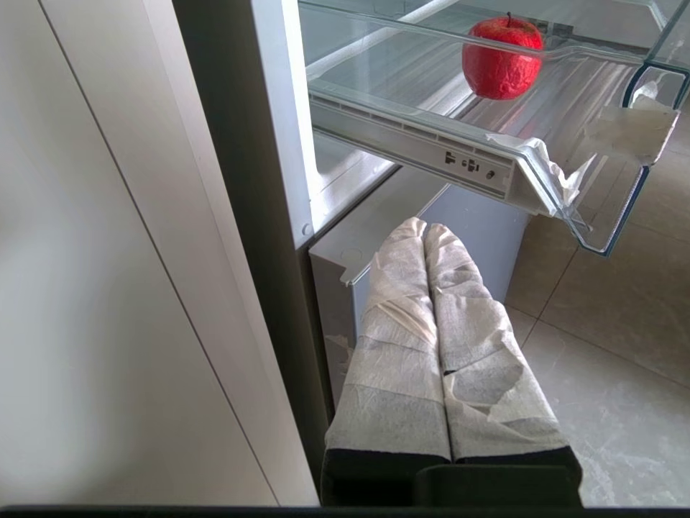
Operator: Let me check the distance from the apple at column 502, row 57 to the point at column 339, row 118. In centimetres, please. Leave out the unit.
Robot: 17.1
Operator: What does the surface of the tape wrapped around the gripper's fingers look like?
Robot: The tape is pale and wrinkled, with overlapping layers and creases.
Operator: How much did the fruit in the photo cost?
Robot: Can't tell from the photo.
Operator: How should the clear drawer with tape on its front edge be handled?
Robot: Move it slowly and gently, avoiding pulling on the taped area.
Operator: Estimate the camera's range to the apple at column 502, row 57. In centimetres, please. Leave out the unit.
Robot: 43.8
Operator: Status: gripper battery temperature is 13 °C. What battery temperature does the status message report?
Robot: The status message reports a gripper battery temperature of 13 °C.
